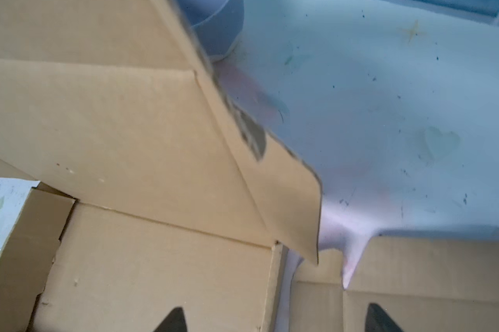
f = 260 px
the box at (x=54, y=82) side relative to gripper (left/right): left
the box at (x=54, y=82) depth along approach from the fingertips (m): 0.047
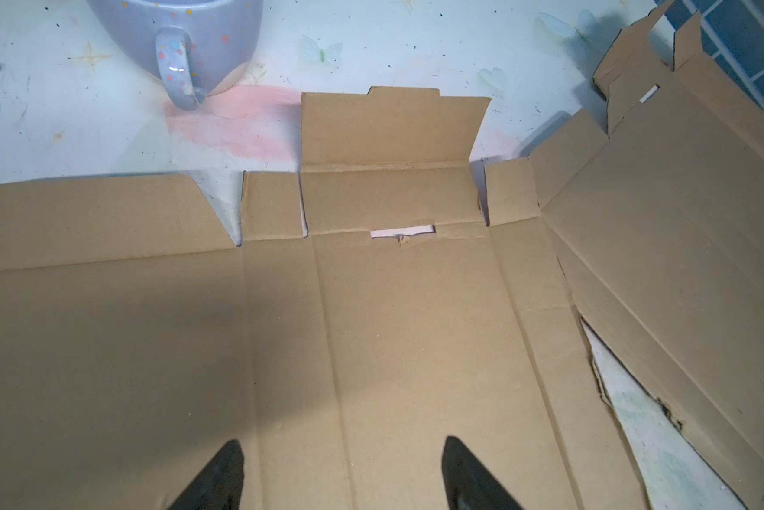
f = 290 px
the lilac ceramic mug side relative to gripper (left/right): left
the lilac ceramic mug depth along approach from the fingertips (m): 0.164
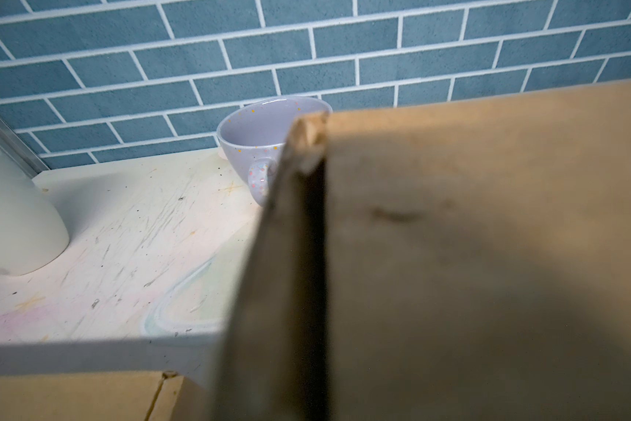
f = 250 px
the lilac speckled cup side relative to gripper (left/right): left
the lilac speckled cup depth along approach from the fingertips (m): 0.249
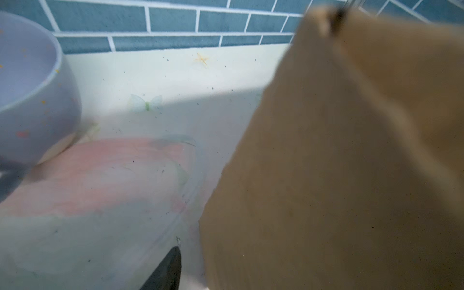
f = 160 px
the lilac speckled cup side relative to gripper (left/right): left
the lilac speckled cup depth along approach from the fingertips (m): 0.054
